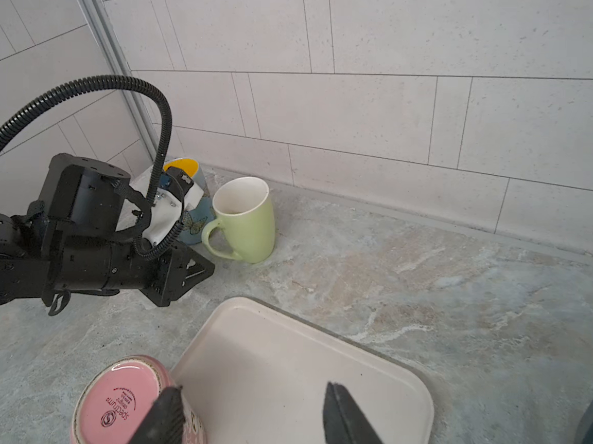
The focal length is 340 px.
In image terms, the vertical direction the green mug must move to reach the tray at (257, 365) is down.
to line up with the gripper, the green handle should go in the frame to the right.
With respect to the tray at (257, 365), the fingertips show up on the left side of the frame.
In the image, the sideways direction away from the green mug for the gripper is left.
